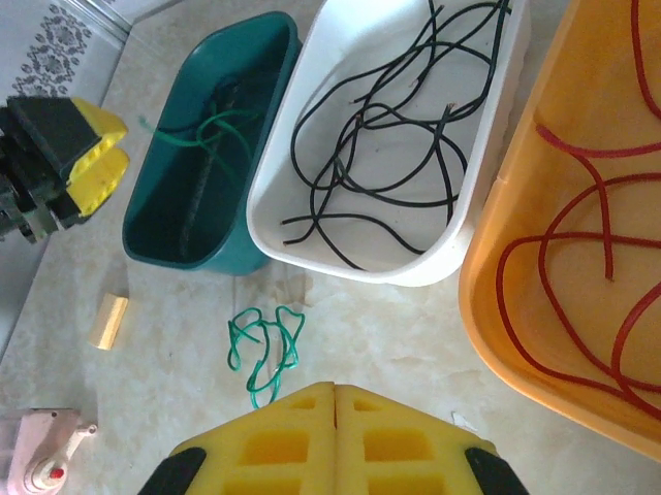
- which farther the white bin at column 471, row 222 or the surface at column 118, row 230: The surface at column 118, row 230
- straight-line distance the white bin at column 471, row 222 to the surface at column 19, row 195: 11.1 inches
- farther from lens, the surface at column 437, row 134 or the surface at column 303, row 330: The surface at column 303, row 330
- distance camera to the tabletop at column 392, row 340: 10.9 inches
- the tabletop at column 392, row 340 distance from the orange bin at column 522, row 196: 4.9 inches
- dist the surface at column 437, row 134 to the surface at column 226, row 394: 10.3 inches
